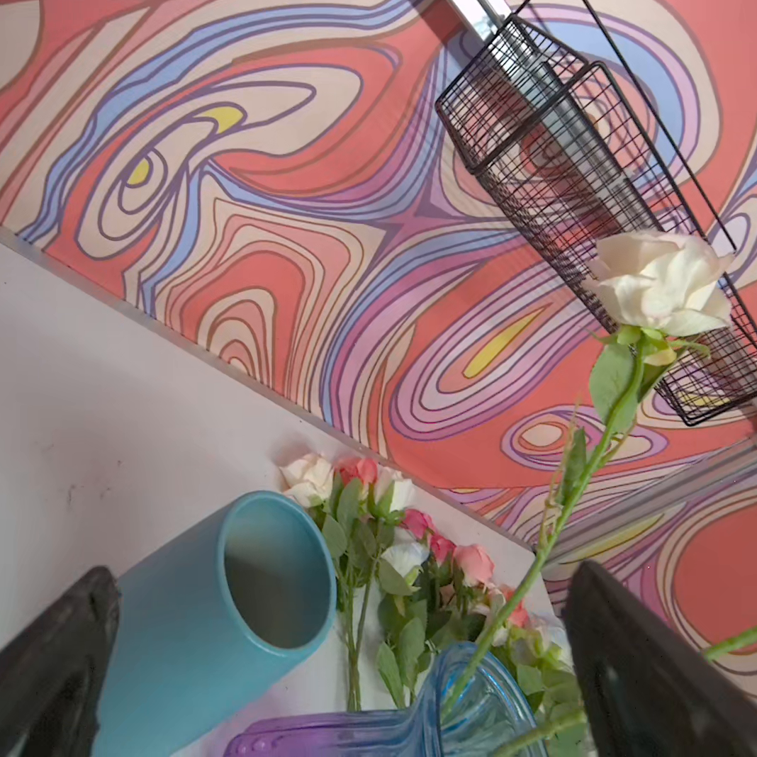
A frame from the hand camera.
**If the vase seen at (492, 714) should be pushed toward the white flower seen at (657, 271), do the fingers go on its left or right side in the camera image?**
left

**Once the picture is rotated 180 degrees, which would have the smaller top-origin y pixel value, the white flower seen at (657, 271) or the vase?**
the vase

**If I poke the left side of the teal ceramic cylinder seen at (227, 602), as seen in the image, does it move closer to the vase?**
yes

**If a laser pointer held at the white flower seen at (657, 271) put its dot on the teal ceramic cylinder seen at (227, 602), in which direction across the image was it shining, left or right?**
left

